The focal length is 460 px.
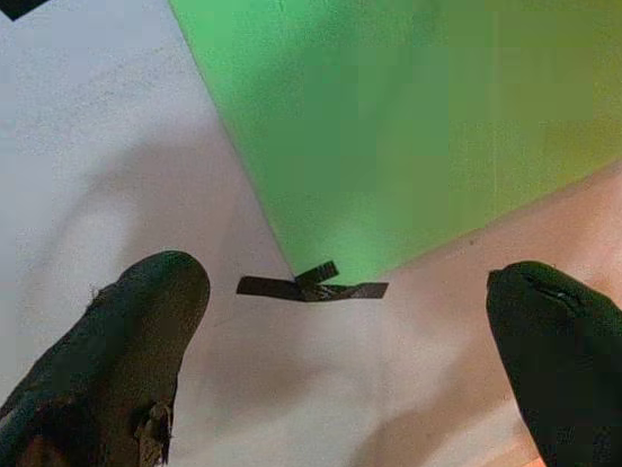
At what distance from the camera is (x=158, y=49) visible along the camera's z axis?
0.695ft

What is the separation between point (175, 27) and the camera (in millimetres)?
209

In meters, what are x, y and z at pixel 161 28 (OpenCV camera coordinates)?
(-0.067, -0.092, 0.207)

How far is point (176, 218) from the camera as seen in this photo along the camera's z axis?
10.41 inches

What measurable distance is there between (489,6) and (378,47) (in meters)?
0.07

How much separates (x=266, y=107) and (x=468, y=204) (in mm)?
172

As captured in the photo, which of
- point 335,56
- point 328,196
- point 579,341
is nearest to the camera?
point 579,341

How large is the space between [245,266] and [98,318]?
23.1 cm

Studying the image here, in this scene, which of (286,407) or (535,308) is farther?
(286,407)

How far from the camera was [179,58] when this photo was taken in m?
0.22

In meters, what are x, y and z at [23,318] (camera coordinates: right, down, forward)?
(-0.169, 0.050, 0.267)

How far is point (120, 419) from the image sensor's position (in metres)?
0.06

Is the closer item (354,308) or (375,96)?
(375,96)

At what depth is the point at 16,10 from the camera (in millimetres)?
186

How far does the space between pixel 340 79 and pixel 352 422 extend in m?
0.35

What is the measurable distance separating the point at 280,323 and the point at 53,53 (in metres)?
0.22

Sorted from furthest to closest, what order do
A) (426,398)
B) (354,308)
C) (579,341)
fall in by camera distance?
1. (426,398)
2. (354,308)
3. (579,341)

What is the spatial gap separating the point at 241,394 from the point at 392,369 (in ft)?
0.47

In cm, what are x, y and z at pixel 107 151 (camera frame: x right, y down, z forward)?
(-10.2, -4.1, 23.0)

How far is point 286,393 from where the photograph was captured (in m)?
0.40

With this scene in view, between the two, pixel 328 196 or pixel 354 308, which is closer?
pixel 328 196

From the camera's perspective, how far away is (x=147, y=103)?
223mm

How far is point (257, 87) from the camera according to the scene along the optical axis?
0.24 m
